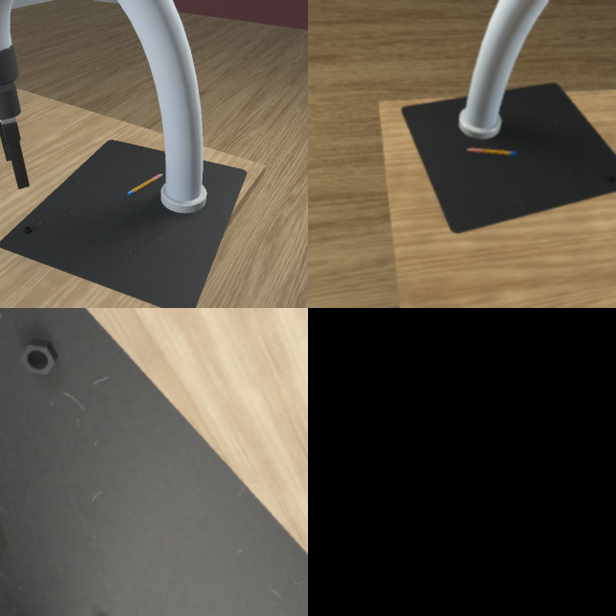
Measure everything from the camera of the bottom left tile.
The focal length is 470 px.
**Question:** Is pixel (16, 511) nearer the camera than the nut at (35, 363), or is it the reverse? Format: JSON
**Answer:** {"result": "nut at (35, 363)"}

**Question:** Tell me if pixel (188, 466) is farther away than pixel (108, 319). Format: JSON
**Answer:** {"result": true}

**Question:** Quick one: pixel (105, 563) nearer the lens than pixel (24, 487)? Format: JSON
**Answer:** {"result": false}

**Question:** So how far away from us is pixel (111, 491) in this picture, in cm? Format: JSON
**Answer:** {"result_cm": 25.2}

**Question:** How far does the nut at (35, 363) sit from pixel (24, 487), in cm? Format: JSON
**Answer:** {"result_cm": 7.8}

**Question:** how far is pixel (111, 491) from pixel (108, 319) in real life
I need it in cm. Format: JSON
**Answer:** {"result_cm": 9.6}

